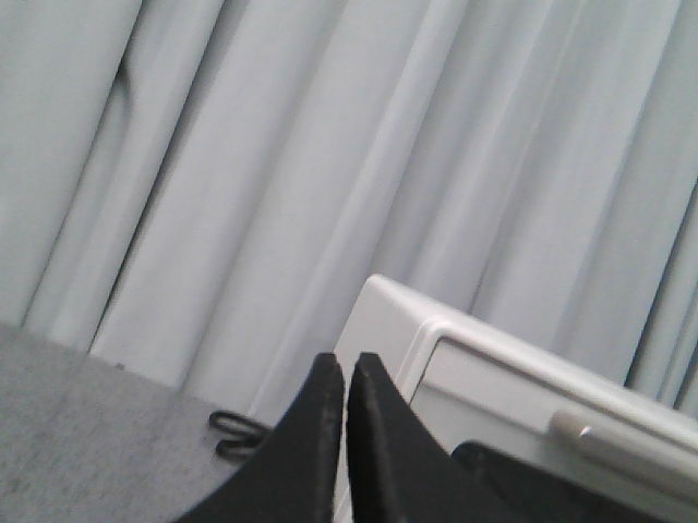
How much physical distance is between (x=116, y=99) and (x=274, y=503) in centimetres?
60.7

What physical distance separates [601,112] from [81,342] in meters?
0.658

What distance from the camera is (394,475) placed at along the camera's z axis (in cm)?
6.9

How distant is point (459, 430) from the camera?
0.933 feet

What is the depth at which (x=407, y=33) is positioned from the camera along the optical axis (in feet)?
2.069

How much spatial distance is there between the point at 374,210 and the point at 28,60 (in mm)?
392

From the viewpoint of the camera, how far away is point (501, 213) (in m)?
0.694

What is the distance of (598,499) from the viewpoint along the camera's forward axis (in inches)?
12.01

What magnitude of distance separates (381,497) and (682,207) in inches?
30.62

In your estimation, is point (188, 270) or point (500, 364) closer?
point (500, 364)

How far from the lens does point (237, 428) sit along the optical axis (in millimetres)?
538

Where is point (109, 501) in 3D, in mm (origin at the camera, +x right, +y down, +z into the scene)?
(-159, 174, 361)

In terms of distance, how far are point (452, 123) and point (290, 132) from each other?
200mm

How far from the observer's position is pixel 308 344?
0.619 m

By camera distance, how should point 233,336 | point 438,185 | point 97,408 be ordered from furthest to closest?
point 438,185 > point 233,336 > point 97,408

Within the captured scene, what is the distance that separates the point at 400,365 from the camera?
0.287 metres

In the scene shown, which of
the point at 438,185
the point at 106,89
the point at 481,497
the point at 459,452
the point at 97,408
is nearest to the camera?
the point at 481,497

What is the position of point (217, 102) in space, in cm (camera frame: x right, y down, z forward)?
(-14.4, -14.9, 58.8)

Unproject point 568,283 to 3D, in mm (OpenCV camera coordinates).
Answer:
(270, 54, 665)

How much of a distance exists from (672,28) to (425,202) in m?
0.384

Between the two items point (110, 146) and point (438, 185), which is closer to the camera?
point (110, 146)

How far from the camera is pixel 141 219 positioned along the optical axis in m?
0.599
